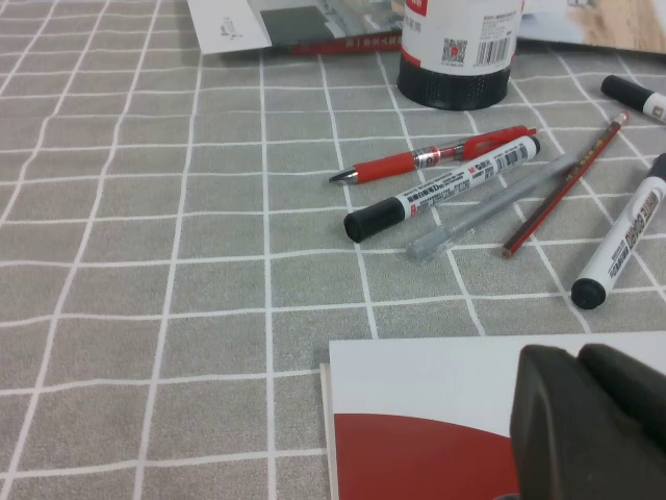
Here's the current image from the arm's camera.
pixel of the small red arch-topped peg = Not in frame.
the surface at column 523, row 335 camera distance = 287 millimeters.
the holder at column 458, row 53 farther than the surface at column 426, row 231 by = 81 millimeters.
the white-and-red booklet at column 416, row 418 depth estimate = 252 millimeters.
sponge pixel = Not in frame.
